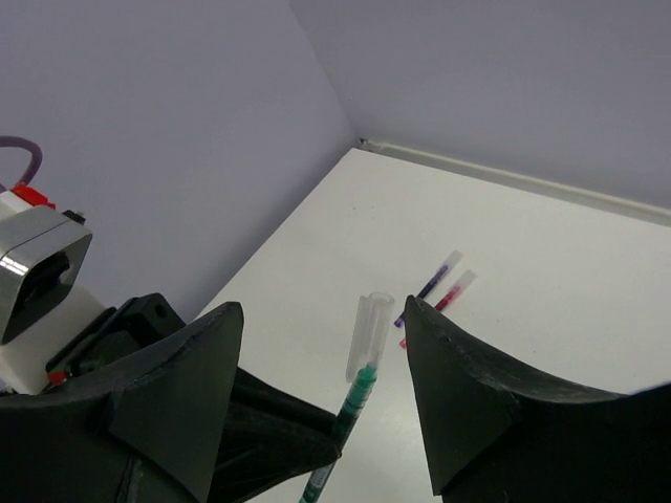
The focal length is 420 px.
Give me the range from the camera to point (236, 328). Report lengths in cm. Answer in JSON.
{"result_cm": 14}
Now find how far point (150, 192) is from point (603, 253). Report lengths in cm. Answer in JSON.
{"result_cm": 65}
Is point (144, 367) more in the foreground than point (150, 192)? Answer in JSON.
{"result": true}
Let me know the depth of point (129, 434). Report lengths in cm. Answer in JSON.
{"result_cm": 7}
